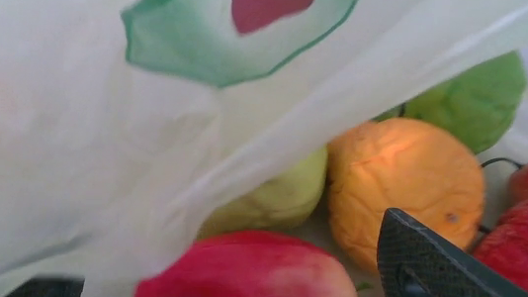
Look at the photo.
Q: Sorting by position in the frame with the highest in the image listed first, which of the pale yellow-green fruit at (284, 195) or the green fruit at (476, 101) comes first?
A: The green fruit
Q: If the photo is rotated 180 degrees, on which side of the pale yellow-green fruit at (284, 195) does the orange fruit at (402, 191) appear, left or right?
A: Left
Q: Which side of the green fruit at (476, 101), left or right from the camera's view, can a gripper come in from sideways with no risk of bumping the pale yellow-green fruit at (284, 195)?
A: Right
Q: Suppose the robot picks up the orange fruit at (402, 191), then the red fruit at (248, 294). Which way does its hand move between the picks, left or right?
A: Left
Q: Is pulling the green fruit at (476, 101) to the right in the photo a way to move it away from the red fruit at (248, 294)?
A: Yes
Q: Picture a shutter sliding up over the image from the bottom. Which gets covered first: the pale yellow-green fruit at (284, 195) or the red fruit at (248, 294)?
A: The red fruit
